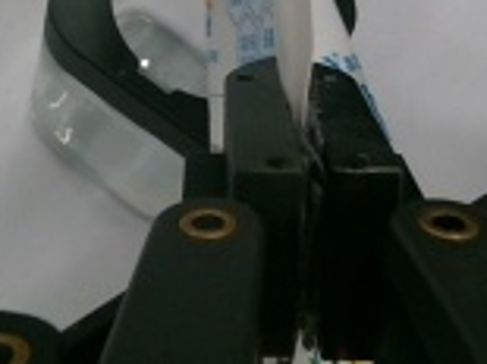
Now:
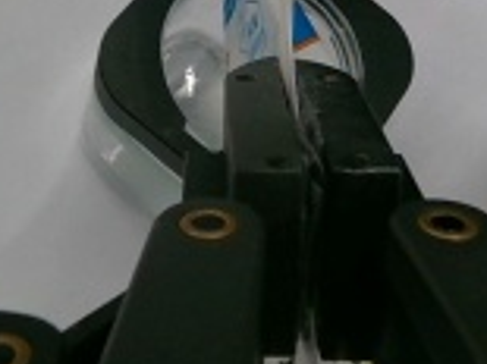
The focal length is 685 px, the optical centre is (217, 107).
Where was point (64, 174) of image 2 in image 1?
[16, 152]
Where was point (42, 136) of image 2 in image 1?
out of view
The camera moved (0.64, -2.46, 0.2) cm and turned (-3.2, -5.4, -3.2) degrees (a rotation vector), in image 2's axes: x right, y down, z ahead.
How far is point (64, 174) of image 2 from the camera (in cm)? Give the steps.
Same point in image 1: (16, 152)
Lens distortion: small
Without the rotation = (16, 152) rotated by (3.2, 5.4, 3.2) degrees = (84, 104)
Parallax in y = 104 - 174 = -70 px
Pixels from centre = 104 - 107 = -3 px
Depth = (focal length * move down - pixels from centre * move ahead) / parallax = (685 * (-2.46) - (-3) * 0.2) / (-70) = (-1685.1 - (-0.6)) / (-70) = -1684.5 / (-70) = 24.1 cm
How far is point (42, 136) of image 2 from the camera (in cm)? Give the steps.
Same point in image 1: out of view, so can't triangulate
Depth by eye: about 24.3 cm
